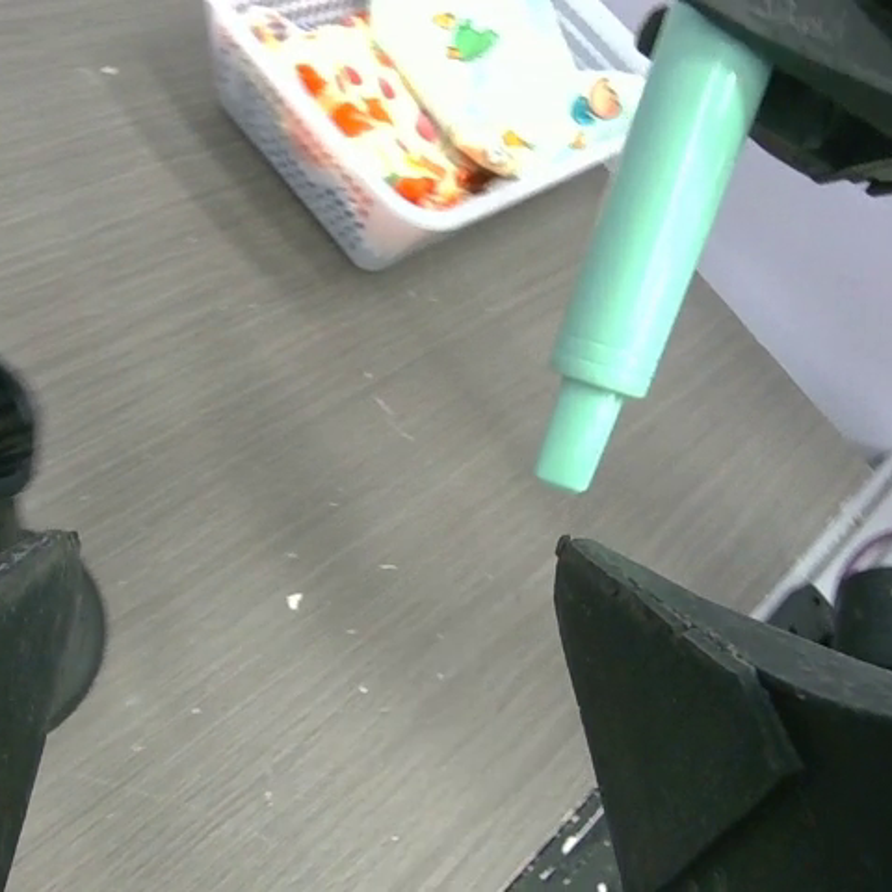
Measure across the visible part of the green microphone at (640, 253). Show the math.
Actual size ≈ 3.1 cm
Opposite edges: (593, 236), (694, 273)
Size in pixels = sqrt((694 - 593)^2 + (273 - 236)^2) = 108 px
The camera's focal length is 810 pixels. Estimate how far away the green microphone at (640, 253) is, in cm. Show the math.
Depth = focal length * actual size / size in pixels = 810 * 3.1 / 108 = 23.2 cm
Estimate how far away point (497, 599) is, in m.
0.505
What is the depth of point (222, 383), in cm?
50.7
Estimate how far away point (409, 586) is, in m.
0.488
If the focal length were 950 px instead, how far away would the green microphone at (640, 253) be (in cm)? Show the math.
Depth = focal length * actual size / size in pixels = 950 * 3.1 / 108 = 27.3 cm
